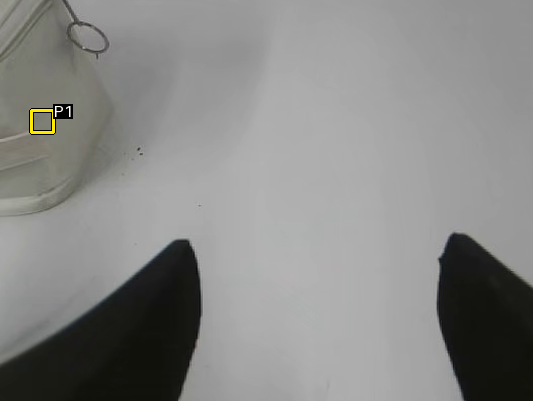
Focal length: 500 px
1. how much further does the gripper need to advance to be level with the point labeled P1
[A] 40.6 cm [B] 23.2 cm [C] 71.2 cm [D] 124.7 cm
[B]
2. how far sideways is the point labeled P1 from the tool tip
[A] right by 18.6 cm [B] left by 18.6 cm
[B]
